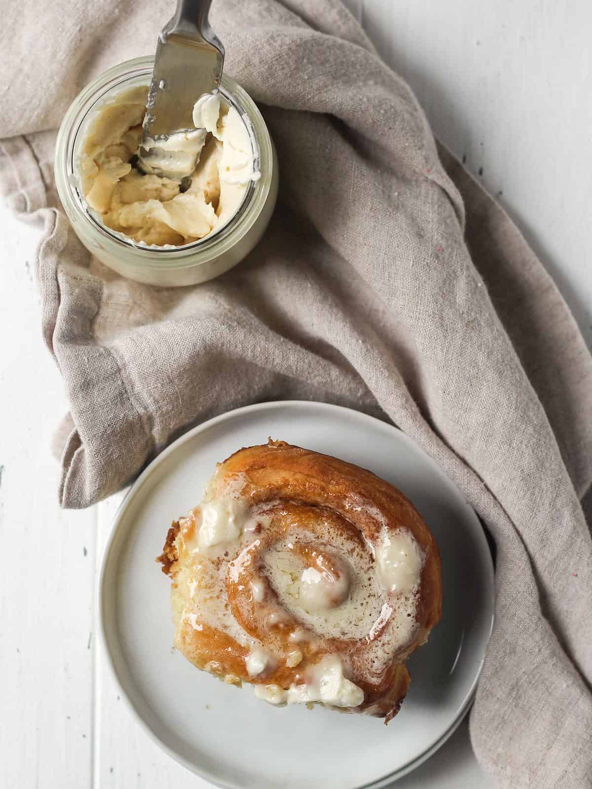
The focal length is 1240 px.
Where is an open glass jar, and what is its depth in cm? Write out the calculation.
Pixel: (164, 256)
Endpoints: (61, 122), (251, 248)
Size in the image = √((251 - 61)² + (248 - 122)²) = 228 px
Real size ≈ 8.3 cm
Depth = focal length · real size / size in the image = 1240 · 8.3 / 228 = 45.1 cm
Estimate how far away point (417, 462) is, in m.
0.490
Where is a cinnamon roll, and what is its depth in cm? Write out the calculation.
Pixel: (305, 581)
Endpoints: (196, 507), (411, 652)
Size in the image = √((411 - 196)² + (652 - 507)²) = 259 px
Real size ≈ 9.4 cm
Depth = focal length · real size / size in the image = 1240 · 9.4 / 259 = 45.0 cm
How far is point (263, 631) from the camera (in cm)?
44.6
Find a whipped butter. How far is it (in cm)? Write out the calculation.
Pixel: (165, 195)
Endpoints: (80, 176), (256, 171)
Size in the image = √((256 - 80)² + (176 - 171)²) = 176 px
Real size ≈ 6.6 cm
Depth = focal length · real size / size in the image = 1240 · 6.6 / 176 = 46.5 cm
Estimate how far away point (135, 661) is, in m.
0.486
